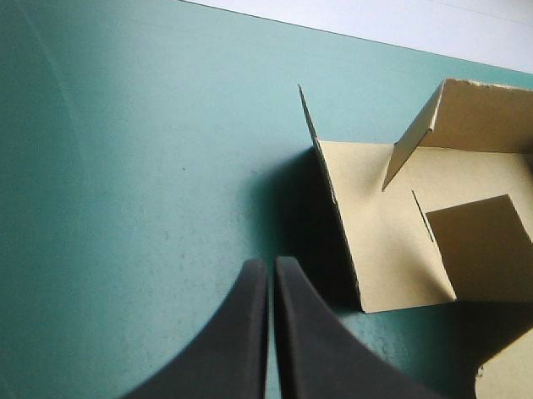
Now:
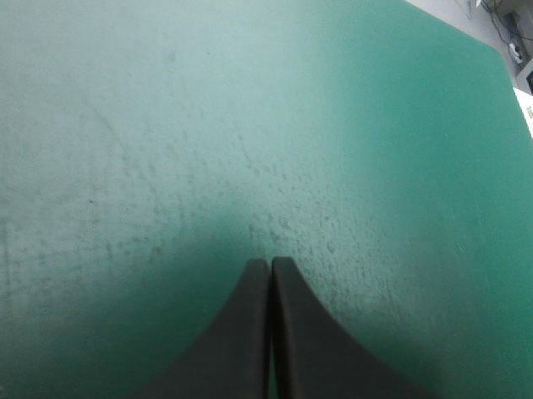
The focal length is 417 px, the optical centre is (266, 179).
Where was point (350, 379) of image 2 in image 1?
on the gripper
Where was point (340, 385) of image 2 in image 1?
on the gripper
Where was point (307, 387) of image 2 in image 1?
on the gripper
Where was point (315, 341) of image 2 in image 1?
on the gripper
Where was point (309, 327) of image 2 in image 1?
on the gripper
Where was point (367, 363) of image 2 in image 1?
on the gripper
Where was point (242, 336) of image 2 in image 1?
on the gripper
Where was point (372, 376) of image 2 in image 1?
on the gripper
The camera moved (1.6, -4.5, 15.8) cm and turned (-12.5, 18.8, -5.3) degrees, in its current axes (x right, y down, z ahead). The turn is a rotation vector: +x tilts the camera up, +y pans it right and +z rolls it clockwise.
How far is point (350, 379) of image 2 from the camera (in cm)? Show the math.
In image 1: it moves with the camera, so can't triangulate
Depth by eye ≈ 6.3 cm
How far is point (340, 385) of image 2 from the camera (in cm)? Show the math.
In image 1: it moves with the camera, so can't triangulate
Depth by eye ≈ 6.1 cm
